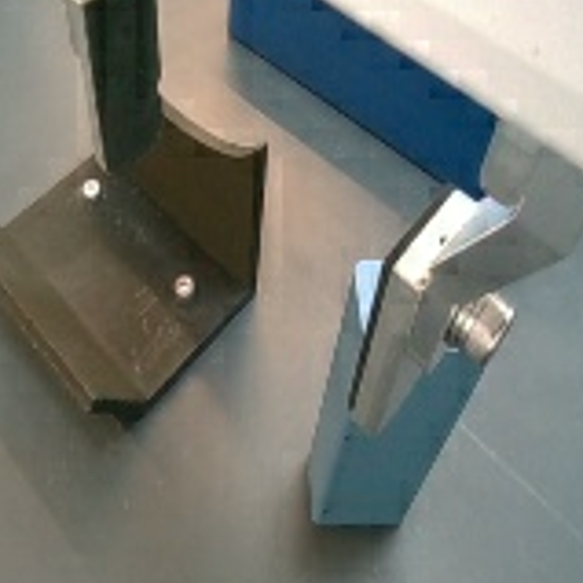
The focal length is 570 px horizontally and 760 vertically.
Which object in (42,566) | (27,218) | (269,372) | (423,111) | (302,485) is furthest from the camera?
(423,111)

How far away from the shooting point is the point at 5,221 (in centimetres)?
30.9

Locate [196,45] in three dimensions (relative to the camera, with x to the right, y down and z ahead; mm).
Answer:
(-67, -128, 406)

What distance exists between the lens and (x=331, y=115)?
38.3 centimetres

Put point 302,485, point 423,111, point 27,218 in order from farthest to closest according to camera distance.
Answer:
point 423,111
point 27,218
point 302,485

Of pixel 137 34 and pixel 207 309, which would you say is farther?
pixel 207 309

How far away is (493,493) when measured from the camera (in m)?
0.265

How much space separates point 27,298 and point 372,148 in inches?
8.61

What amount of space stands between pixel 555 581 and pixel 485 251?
20.2cm

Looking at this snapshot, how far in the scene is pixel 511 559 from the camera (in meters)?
0.251

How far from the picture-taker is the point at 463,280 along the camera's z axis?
9.6 centimetres

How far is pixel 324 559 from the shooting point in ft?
0.785

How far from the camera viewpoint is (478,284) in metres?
0.094

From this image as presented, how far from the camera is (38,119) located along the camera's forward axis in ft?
1.160

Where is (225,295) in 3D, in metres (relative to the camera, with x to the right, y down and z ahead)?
(-0.034, 0.002, 0.293)

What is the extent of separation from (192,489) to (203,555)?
0.077 ft

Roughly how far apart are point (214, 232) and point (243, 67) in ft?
0.458

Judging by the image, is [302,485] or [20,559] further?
[302,485]

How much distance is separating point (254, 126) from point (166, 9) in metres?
0.115

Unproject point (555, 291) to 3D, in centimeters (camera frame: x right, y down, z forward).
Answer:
(14.1, 0.1, 32.9)

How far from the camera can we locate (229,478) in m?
0.251

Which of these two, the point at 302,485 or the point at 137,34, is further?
the point at 302,485

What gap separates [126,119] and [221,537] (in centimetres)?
14.2
